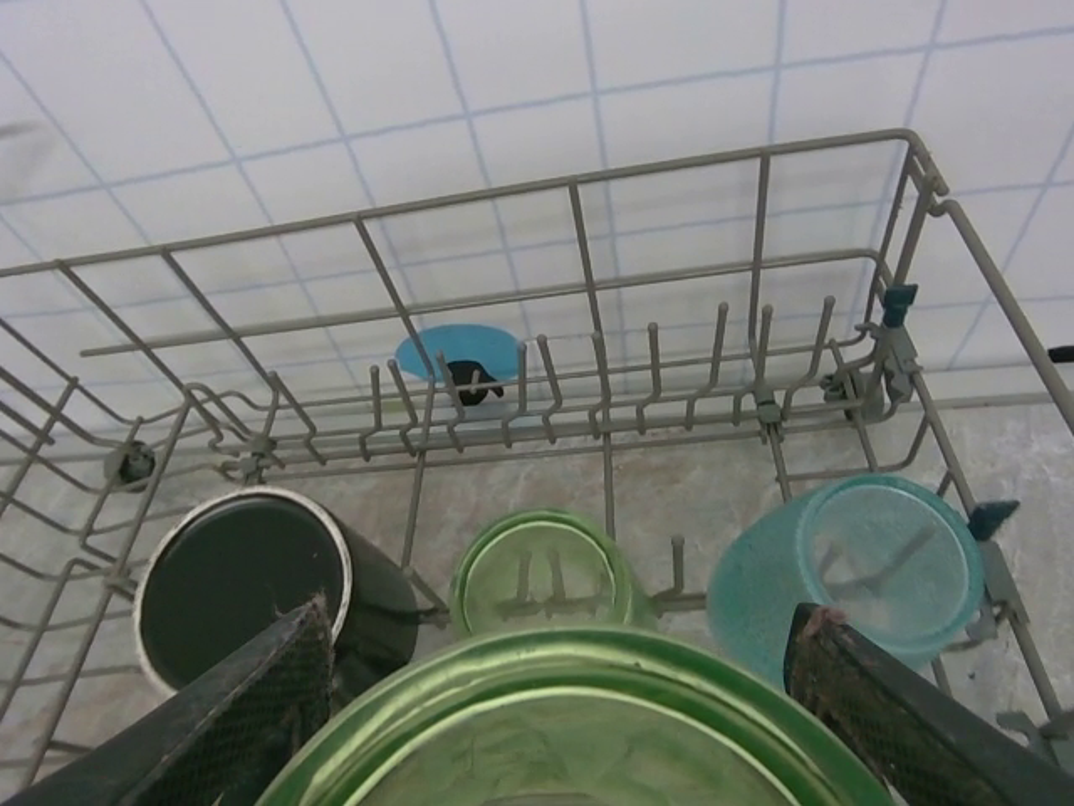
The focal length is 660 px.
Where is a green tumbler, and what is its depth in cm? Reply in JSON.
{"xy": [534, 580], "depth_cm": 22.9}
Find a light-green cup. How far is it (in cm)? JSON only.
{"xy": [569, 731], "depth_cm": 9.4}
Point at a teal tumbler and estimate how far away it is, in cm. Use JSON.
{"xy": [865, 571], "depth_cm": 19.3}
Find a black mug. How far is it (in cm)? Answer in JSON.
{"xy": [244, 596], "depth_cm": 23.3}
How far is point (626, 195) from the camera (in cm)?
33.6
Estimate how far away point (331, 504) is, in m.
0.416
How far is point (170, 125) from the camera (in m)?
0.321
